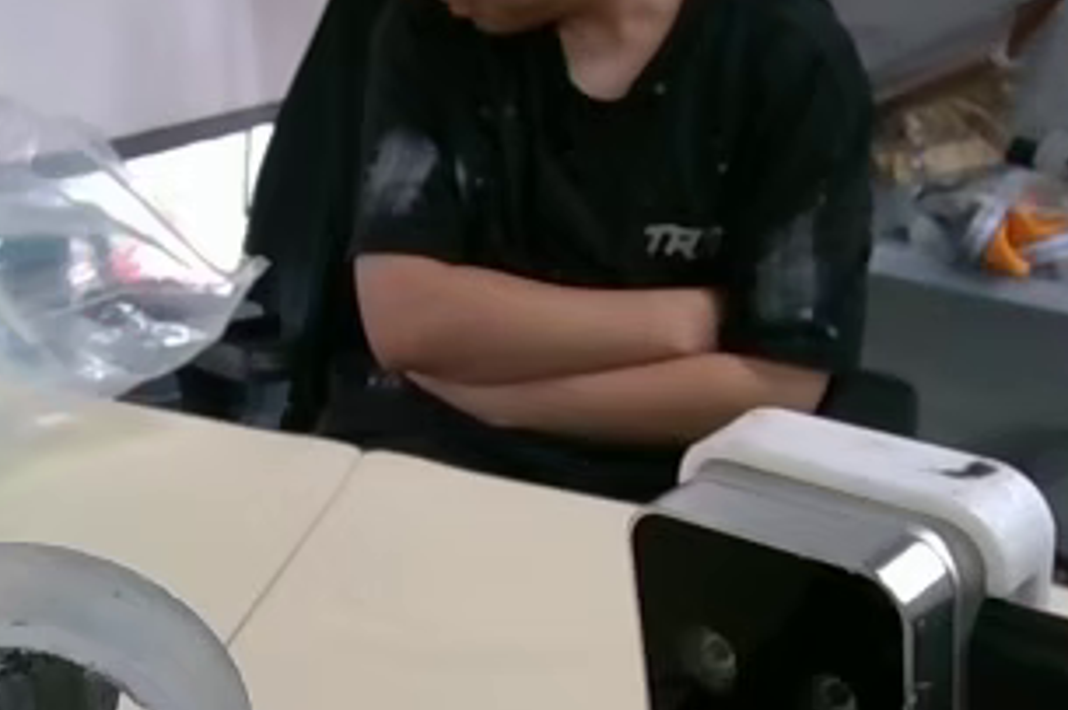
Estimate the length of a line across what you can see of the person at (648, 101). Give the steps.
Physical size ≈ 37.0 cm
Edges: (367, 83), (871, 116)
Apparent size = √((871 − 367)² + (116 − 83)²) = 505 px
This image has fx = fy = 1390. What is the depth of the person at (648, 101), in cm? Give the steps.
Depth = focal length × physical size / apparent size = 1390 × 37.0 / 505 = 101.8 cm
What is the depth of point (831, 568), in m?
0.153
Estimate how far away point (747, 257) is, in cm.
100.3
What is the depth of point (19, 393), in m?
0.634
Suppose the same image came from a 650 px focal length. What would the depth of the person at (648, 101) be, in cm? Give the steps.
Depth = focal length × physical size / apparent size = 650 × 37.0 / 505 = 47.6 cm
